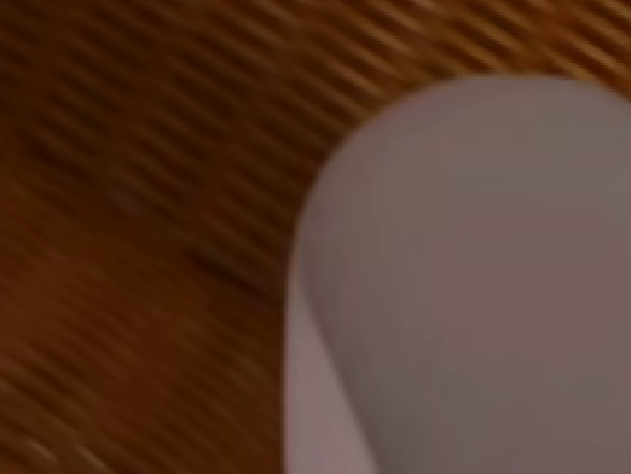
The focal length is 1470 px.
Along the viewing direction, how far away is the point at x=170, y=366? Tell me briefly.
I'd say 294 millimeters.
Along the viewing direction, how far away is the point at x=32, y=110? Tell me briefly.
I'd say 334 millimeters.
Along the viewing direction, how far away is the point at x=221, y=56? Tell me briefly.
I'd say 326 millimeters.
